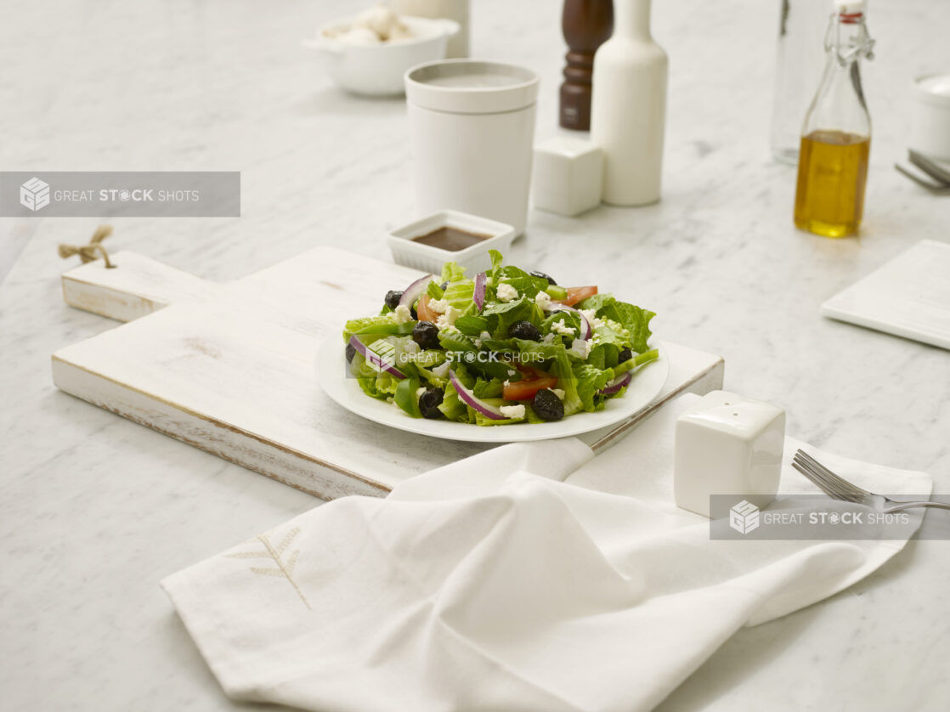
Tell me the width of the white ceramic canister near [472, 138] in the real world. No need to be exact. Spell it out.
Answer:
Ten centimetres
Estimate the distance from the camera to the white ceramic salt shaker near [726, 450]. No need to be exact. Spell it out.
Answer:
Ninety-eight centimetres
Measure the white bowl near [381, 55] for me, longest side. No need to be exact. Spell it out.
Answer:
Fifteen centimetres
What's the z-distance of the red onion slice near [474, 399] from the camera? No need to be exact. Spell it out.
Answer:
One hundred four centimetres
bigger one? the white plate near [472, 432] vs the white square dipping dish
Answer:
The white plate
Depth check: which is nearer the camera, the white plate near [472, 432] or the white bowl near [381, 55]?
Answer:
The white plate
